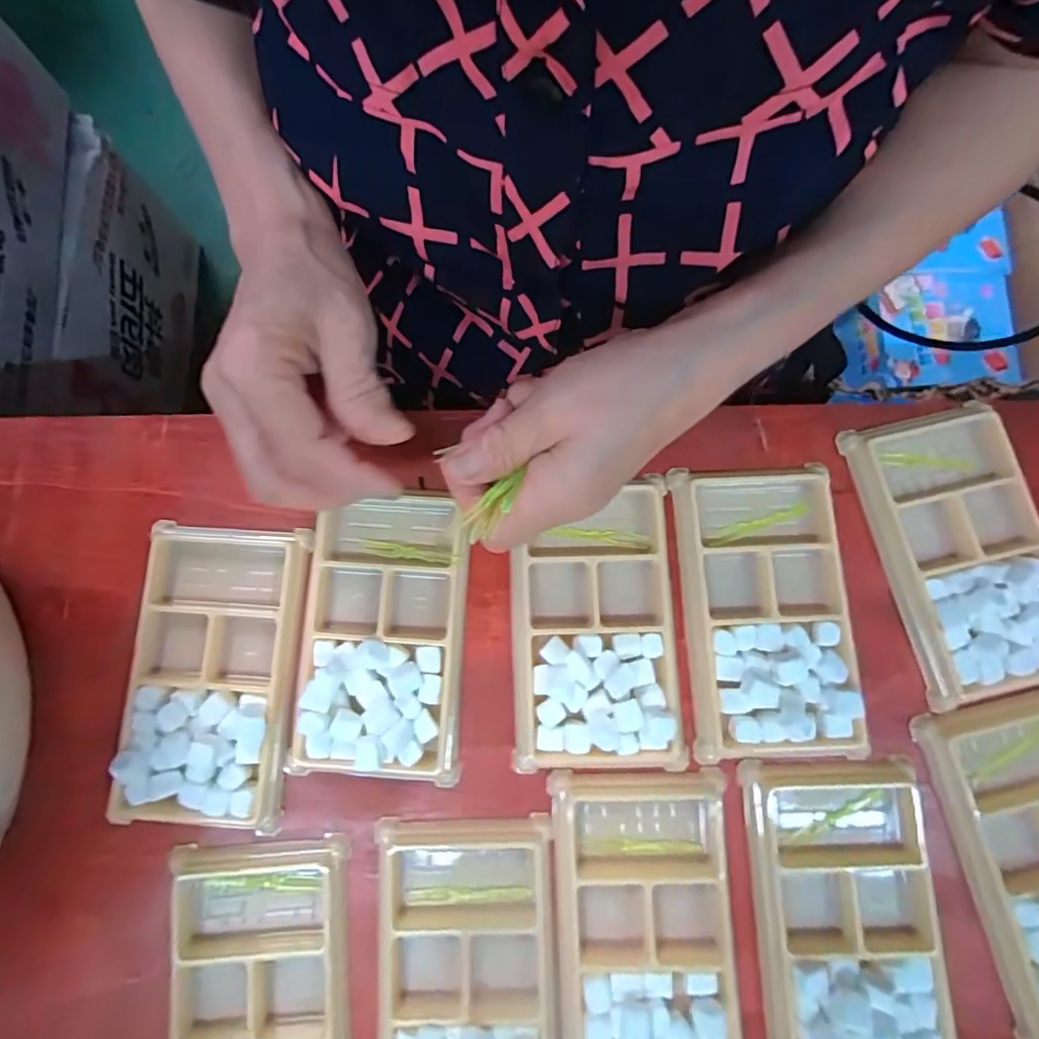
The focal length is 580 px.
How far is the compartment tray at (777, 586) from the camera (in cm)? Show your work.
Edge pixels: (752, 472), (783, 758)
Actual size ≈ 13.7 cm
Size in pixels = √((783 - 752)² + (758 - 472)²) = 288 px
Depth = focal length × actual size / size in pixels = 580 × 13.7 / 288 = 27.6 cm
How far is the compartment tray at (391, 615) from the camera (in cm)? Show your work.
Edge pixels: (405, 493), (385, 779)
Actual size ≈ 13.8 cm
Size in pixels = √((405 - 385)² + (779 - 493)²) = 287 px
Depth = focal length × actual size / size in pixels = 580 × 13.8 / 287 = 27.9 cm
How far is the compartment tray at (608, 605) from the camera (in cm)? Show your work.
Edge pixels: (627, 486), (633, 770)
Actual size ≈ 13.6 cm
Size in pixels = √((633 - 627)² + (770 - 486)²) = 284 px
Depth = focal length × actual size / size in pixels = 580 × 13.6 / 284 = 27.8 cm
